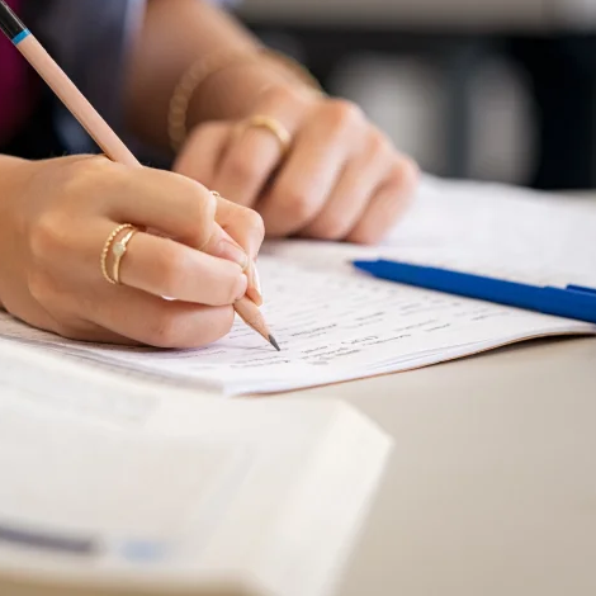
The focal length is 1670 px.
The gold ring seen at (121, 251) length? 19 millimeters
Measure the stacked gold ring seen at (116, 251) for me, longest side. 19 millimeters
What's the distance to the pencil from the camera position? 581 millimeters
